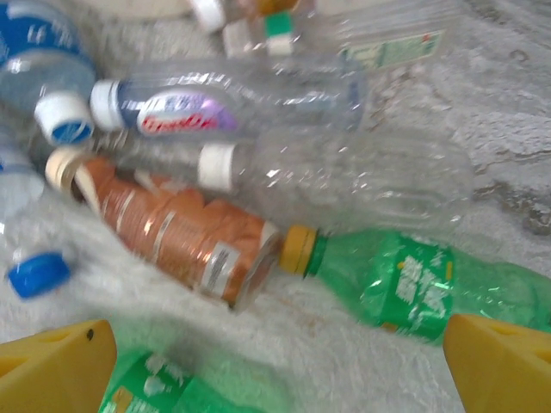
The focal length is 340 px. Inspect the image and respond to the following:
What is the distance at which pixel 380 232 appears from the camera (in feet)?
0.643

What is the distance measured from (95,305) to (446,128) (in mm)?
290

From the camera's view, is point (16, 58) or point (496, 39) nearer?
point (16, 58)

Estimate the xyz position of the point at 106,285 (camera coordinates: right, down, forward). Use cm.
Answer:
(-11.9, 5.5, 23.3)

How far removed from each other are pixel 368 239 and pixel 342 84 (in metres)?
0.104

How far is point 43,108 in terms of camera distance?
0.711ft

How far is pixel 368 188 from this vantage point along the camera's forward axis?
0.198m

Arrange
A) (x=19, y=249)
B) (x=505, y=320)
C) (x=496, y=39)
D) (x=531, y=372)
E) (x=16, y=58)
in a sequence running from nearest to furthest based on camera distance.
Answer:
(x=531, y=372), (x=505, y=320), (x=16, y=58), (x=19, y=249), (x=496, y=39)

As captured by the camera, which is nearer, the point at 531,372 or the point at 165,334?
the point at 531,372

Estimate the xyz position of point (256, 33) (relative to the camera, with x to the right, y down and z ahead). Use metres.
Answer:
(-0.015, -0.123, 0.237)

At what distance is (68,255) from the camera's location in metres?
0.238

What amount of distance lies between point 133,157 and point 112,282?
0.307 ft

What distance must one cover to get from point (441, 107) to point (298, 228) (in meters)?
0.163

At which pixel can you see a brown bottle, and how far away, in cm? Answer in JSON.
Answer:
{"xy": [181, 237], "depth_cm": 18.0}

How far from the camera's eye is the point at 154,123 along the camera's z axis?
0.216 m

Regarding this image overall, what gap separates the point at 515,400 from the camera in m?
0.068

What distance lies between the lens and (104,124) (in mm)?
230

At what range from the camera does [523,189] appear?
250mm
